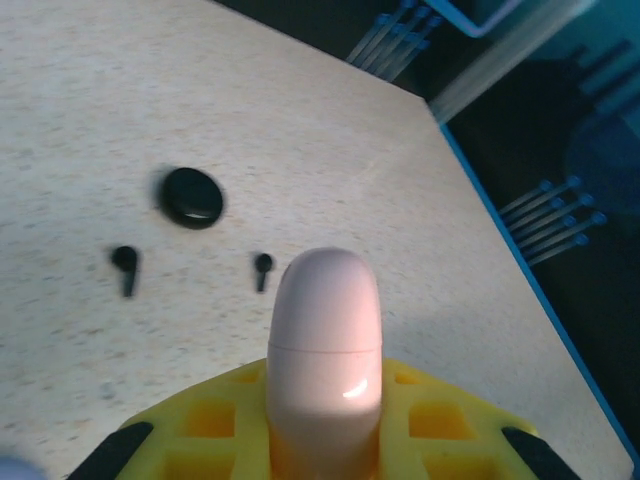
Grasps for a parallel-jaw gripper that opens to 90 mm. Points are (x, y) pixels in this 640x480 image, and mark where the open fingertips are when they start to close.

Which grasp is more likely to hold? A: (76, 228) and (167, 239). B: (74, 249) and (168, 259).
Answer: B

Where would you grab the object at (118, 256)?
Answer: [[78, 264], [165, 268]]

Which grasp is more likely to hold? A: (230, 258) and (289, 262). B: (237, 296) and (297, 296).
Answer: A

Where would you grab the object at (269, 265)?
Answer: [[243, 265], [280, 273]]

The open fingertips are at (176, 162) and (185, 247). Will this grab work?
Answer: Yes

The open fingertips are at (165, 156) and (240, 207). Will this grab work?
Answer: No

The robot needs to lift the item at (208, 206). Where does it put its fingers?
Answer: [[147, 176], [228, 230]]

